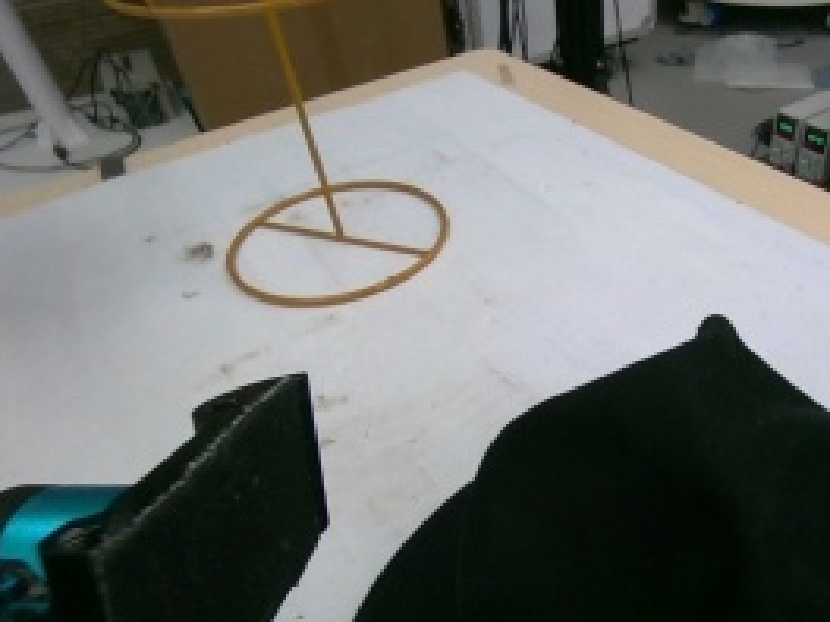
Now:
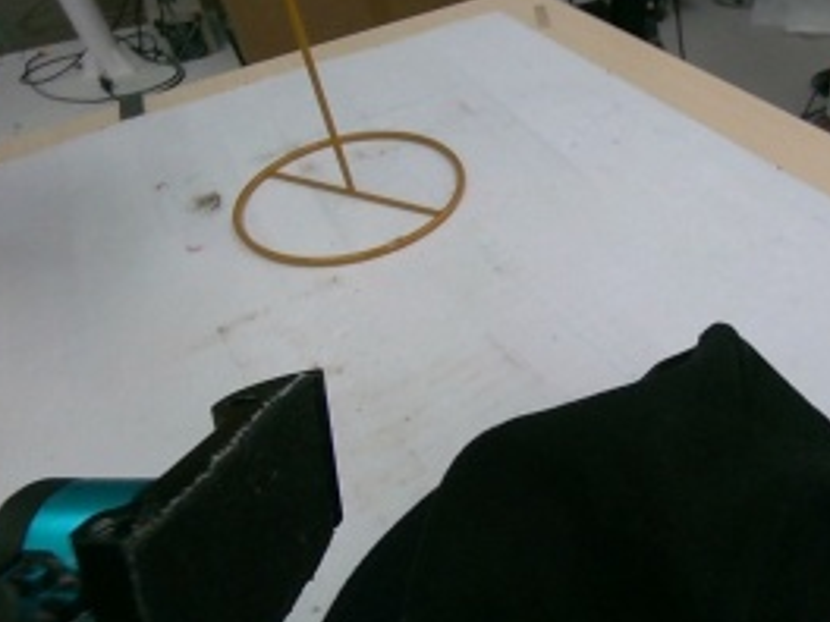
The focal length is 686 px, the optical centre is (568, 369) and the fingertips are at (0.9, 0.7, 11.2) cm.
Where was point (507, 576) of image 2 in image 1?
[557, 527]
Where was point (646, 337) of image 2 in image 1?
[631, 355]
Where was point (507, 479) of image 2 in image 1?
[546, 450]
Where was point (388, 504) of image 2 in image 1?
[404, 517]
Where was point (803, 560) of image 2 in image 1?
[808, 489]
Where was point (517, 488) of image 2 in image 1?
[556, 456]
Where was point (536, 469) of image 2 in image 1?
[573, 437]
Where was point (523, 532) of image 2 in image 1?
[567, 489]
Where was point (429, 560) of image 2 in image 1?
[479, 527]
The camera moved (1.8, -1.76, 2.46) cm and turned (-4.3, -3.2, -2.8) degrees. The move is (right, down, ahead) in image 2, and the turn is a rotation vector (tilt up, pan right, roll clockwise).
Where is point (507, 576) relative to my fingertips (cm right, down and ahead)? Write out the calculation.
In image 1: (557, 527)
Lens distortion: small
Corrected for the turn = (557, 527) rotated by (4.3, 3.2, 2.8) degrees = (589, 474)
Shift in y = 474 - 576 = -102 px
Pixels from centre = 474 - 369 = 105 px
Depth = (focal length * move down - pixels from centre * move ahead) / shift = (686 * (-1.76) - 105 * 2.46) / (-102) = (-1207.36 - 258.3) / (-102) = -1465.66 / (-102) = 14.4 cm
Right of the camera = (x - centre x) * depth / focal length = (507 - 568) * 14.4 / 686 = -1.3 cm
Down from the camera = (y - centre y) * depth / focal length = (576 - 369) * 14.4 / 686 = 4.3 cm
Offset = (right, down, depth) - fingertips = (-1.3, 4.3, 14.4) - (0.9, 0.7, 11.2) = (-2.2, 3.6, 3.2) cm
Is that point where the fingertips would close? no
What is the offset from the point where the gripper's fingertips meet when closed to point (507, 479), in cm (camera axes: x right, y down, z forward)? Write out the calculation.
In image 1: (546, 450)
Lens distortion: small
Corrected for the turn = (546, 450) rotated by (4.3, 3.2, 2.8) degrees = (582, 398)
Shift in y = 398 - 479 = -81 px
Pixels from centre = 398 - 369 = 29 px
Depth = (focal length * move down - pixels from centre * move ahead) / shift = (686 * (-1.76) - 29 * 2.46) / (-81) = (-1207.36 - 71.34) / (-81) = -1278.7 / (-81) = 15.8 cm
Right of the camera = (x - centre x) * depth / focal length = (507 - 568) * 15.8 / 686 = -1.4 cm
Down from the camera = (y - centre y) * depth / focal length = (479 - 369) * 15.8 / 686 = 2.5 cm
Offset = (right, down, depth) - fingertips = (-1.4, 2.5, 15.8) - (0.9, 0.7, 11.2) = (-2.3, 1.8, 4.6) cm
Is that point where the fingertips would close? no
